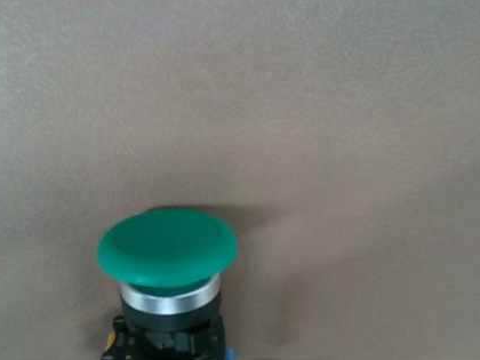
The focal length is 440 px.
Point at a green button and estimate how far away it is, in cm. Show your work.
Pixel: (170, 249)
Endpoints: (97, 252), (236, 252)
Span in pixels = 236 - 97 = 139 px
Actual span: about 3.7 cm
Depth = focal length * actual span / span in pixels = 440 * 3.7 / 139 = 11.7 cm
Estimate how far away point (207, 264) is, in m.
0.11
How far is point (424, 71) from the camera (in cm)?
12.6
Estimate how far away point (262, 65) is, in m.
0.12
